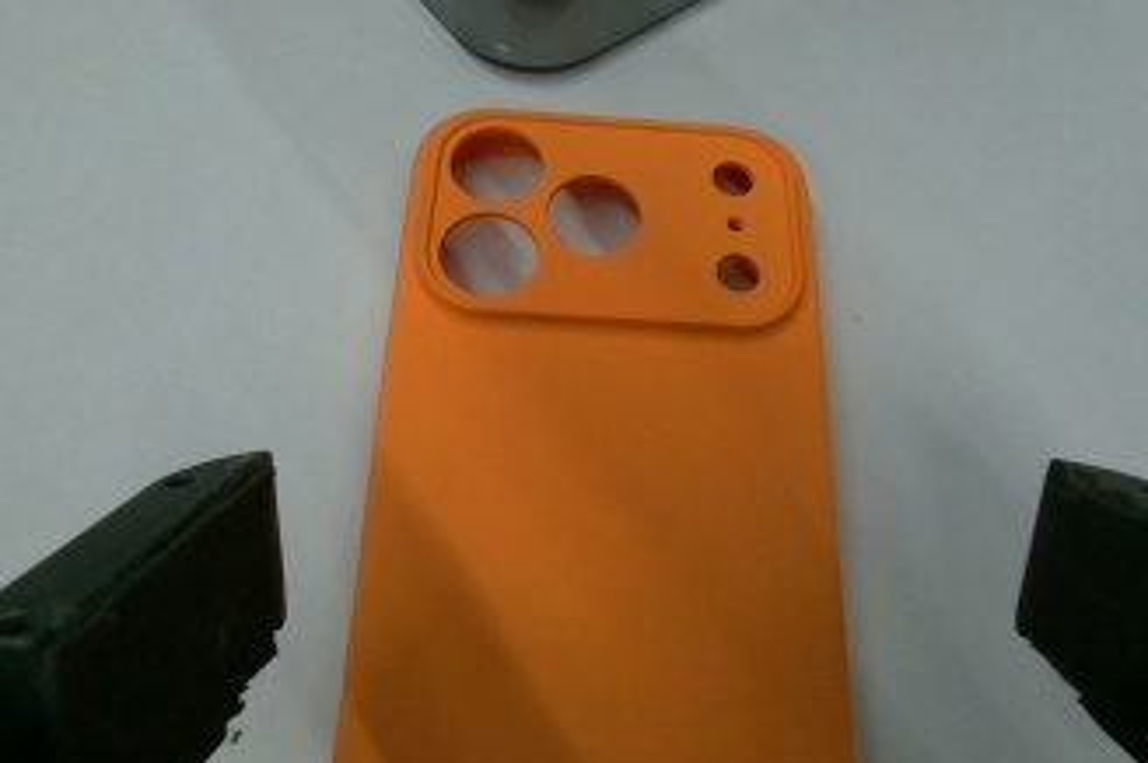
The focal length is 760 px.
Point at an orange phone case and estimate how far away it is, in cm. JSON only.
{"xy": [603, 526], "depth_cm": 11.9}
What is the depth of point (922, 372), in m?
0.144
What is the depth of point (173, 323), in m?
0.138
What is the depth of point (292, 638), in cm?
12.1
